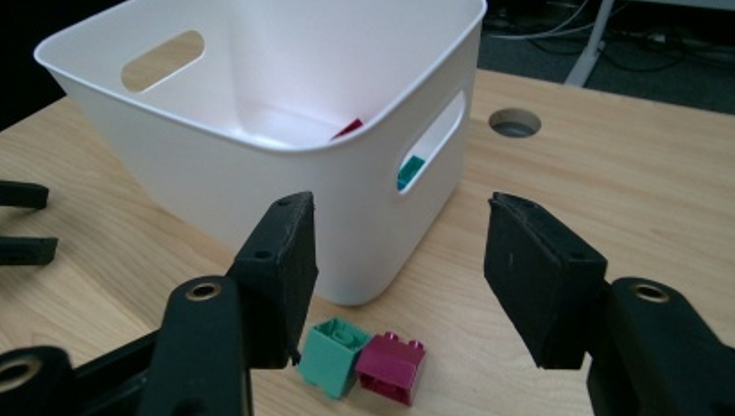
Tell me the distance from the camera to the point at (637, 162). 330 mm.
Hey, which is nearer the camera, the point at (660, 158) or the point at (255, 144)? The point at (255, 144).
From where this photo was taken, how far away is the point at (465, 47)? 207 mm.
